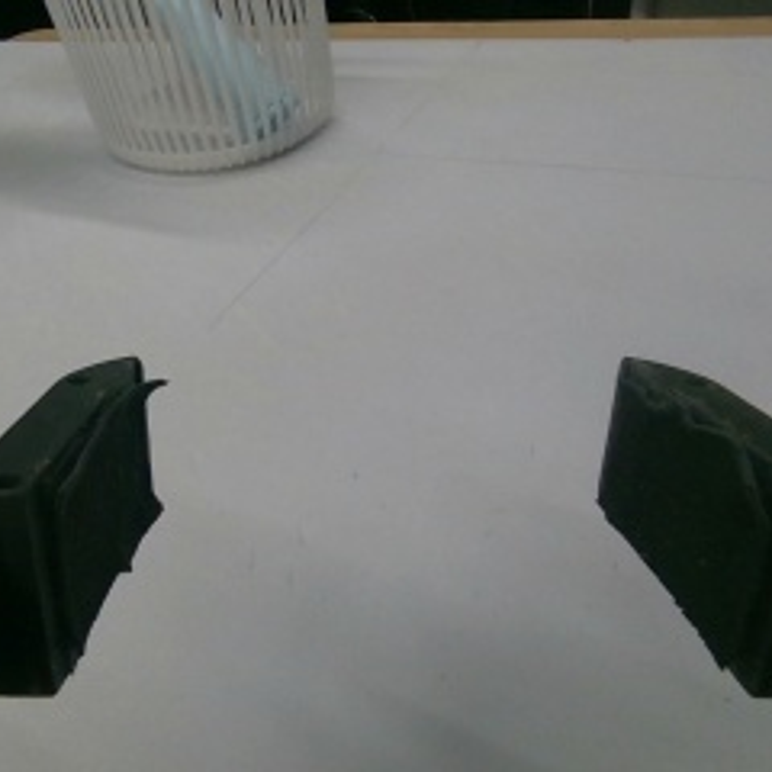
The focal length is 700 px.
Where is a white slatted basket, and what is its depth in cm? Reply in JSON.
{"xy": [201, 72], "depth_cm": 29.5}
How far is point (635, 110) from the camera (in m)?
0.308
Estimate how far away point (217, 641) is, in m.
0.153
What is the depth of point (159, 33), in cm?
27.8
